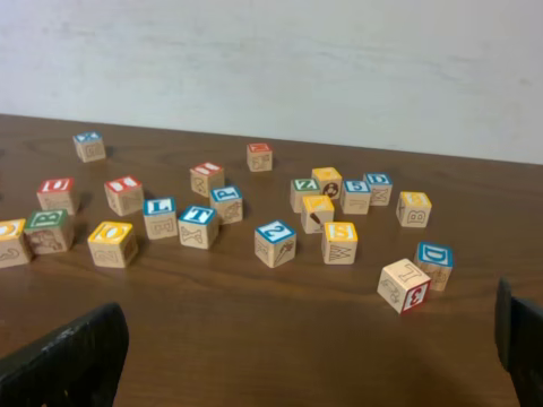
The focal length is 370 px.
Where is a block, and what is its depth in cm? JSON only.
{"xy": [404, 283], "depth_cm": 29.8}
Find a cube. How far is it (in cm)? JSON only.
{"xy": [1, 242], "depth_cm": 31.2}
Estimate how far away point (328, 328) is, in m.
0.293
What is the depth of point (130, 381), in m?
0.246
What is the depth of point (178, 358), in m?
0.263
